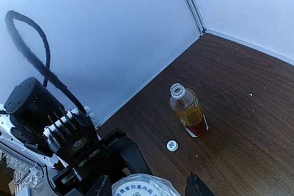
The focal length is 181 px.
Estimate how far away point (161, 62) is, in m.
0.778
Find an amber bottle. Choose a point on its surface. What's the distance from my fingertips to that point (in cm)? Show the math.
Where the fingertips would meet: pixel (148, 184), depth ≈ 9.2 cm
Amber bottle: pixel (188, 113), depth ≈ 39.5 cm
Forward = object depth - fingertip depth = 39.5 - 9.2 = 30.3 cm
Right of the fingertips ≈ 9.3 cm
Down from the fingertips ≈ 0.2 cm
Straight-line distance = √(forward² + right² + down²) = √(30.3² + 9.3² + 0.2²) = 31.7 cm
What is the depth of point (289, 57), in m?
0.460
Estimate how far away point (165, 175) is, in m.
0.449
